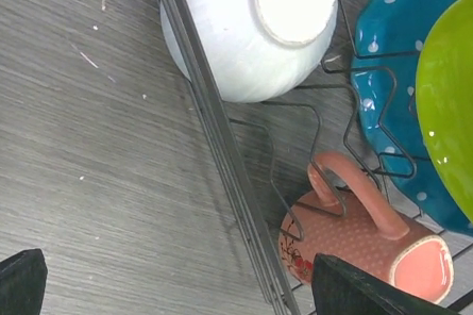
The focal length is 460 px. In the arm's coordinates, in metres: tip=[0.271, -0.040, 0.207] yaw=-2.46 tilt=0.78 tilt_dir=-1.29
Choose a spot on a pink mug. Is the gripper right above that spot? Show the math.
Pink mug: at (360, 236)
Where the gripper would land: (80, 190)
Gap right in the picture: about 0.161 m
Gap up in the picture: about -0.026 m
Picture right, in the arm's axes = (cos(yaw), sin(yaw)) = (cos(-2.46), sin(-2.46)) = (-0.777, -0.630)
Picture up, in the arm's axes = (-sin(yaw), cos(yaw)) = (0.630, -0.777)
Move = gap right * picture right + gap up * picture up = 0.161 * (-0.777, -0.630) + (-0.026) * (0.630, -0.777) = (-0.141, -0.081) m
New position = tip + move = (0.271, -0.040) + (-0.141, -0.081) = (0.130, -0.121) m
Length of the move = sqrt((-0.141)^2 + (-0.081)^2) = 0.163 m
Lined up (within 0.02 m)? 0.163 >= 0.02, so no
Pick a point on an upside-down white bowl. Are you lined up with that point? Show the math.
Upside-down white bowl: at (255, 18)
Where the gripper would land: (80, 190)
Gap right in the picture: about 0.085 m
Gap up in the picture: about 0.103 m
Picture right, in the arm's axes = (cos(yaw), sin(yaw)) = (cos(-2.46), sin(-2.46)) = (-0.777, -0.630)
Picture up, in the arm's axes = (-sin(yaw), cos(yaw)) = (0.630, -0.777)
Move = gap right * picture right + gap up * picture up = 0.085 * (-0.777, -0.630) + 0.103 * (0.630, -0.777) = (-0.001, -0.134) m
New position = tip + move = (0.271, -0.040) + (-0.001, -0.134) = (0.270, -0.174) m
Length of the move = sqrt((-0.001)^2 + (-0.134)^2) = 0.134 m
Lined up (within 0.02 m)? 0.134 >= 0.02, so no
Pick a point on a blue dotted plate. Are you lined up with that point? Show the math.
Blue dotted plate: at (400, 30)
Where the gripper would land: (80, 190)
Gap right in the picture: about 0.219 m
Gap up in the picture: about 0.113 m
Picture right, in the arm's axes = (cos(yaw), sin(yaw)) = (cos(-2.46), sin(-2.46)) = (-0.777, -0.630)
Picture up, in the arm's axes = (-sin(yaw), cos(yaw)) = (0.630, -0.777)
Move = gap right * picture right + gap up * picture up = 0.219 * (-0.777, -0.630) + 0.113 * (0.630, -0.777) = (-0.099, -0.226) m
New position = tip + move = (0.271, -0.040) + (-0.099, -0.226) = (0.172, -0.266) m
Length of the move = sqrt((-0.099)^2 + (-0.226)^2) = 0.247 m
Lined up (within 0.02 m)? 0.247 >= 0.02, so no
